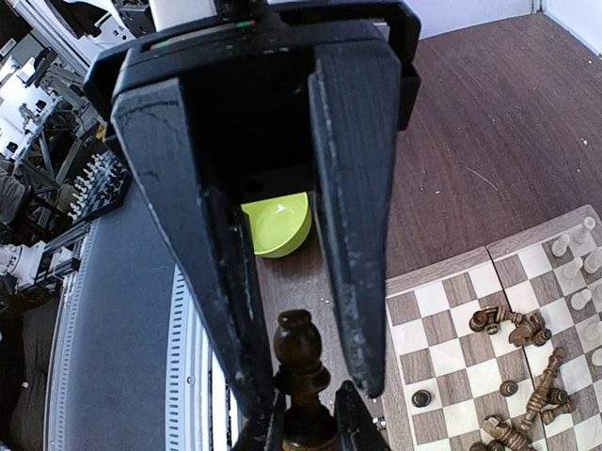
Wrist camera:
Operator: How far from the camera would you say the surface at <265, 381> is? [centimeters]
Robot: Close to 6.9 centimeters.
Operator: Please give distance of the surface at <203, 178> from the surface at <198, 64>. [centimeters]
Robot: It's about 2.8 centimeters.
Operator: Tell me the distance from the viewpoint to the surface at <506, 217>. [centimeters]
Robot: I'd estimate 32.3 centimeters.
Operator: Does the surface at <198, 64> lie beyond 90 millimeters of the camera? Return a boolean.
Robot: false
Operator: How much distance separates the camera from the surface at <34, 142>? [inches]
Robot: Estimated at 102.0 inches.
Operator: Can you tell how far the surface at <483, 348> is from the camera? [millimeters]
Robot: Roughly 251 millimeters.
